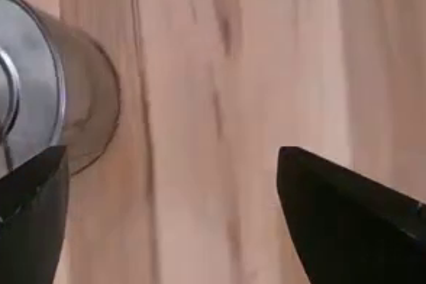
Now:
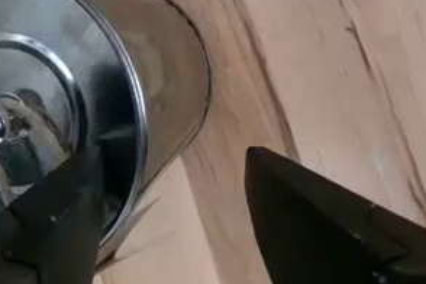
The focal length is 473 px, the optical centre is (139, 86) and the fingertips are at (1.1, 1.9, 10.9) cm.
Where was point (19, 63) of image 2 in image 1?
out of view
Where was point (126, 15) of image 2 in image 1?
[70, 48]
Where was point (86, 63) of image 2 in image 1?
[30, 72]
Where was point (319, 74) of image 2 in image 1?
[184, 125]
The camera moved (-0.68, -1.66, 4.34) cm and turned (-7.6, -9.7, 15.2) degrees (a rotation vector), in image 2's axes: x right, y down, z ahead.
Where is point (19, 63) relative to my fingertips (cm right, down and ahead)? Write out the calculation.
In image 1: out of view, so can't triangulate
Depth ≈ 10.1 cm
Right of the camera = (x − centre x) × depth ÷ focal length = (19 − 139) × 10.1 ÷ 473 = -2.6 cm
Down from the camera = (y − centre y) × depth ÷ focal length = (63 − 86) × 10.1 ÷ 473 = -0.5 cm
From the fingertips = (right, down, depth) − fingertips = (-2.6, -0.5, 10.1) − (1.1, 1.9, 10.9) = (-3.7, -2.4, -0.8) cm
Is that point where the fingertips would close? no
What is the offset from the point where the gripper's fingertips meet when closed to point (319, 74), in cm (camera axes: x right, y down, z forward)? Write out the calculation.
In image 1: (184, 125)
Lens distortion: small
With the camera's turn undone = (184, 125) rotated by (7.6, 9.7, -15.2) degrees = (267, 39)
Shift in x = 267 − 319 = -52 px
Pixels from centre = 267 − 139 = 128 px
Depth = (focal length × move right − pixels from centre × move ahead) ÷ shift = (473 × (-0.68) − 128 × 4.34) ÷ (-52) = (-321.64 − 555.52) ÷ (-52) = -877.16 ÷ (-52) = 16.9 cm
Right of the camera = (x − centre x) × depth ÷ focal length = (319 − 139) × 16.9 ÷ 473 = 6.4 cm
Down from the camera = (y − centre y) × depth ÷ focal length = (74 − 86) × 16.9 ÷ 473 = -0.4 cm
From the fingertips = (right, down, depth) − fingertips = (6.4, -0.4, 16.9) − (1.1, 1.9, 10.9) = (5.3, -2.3, 6.0) cm
Is that point where the fingertips would close? no
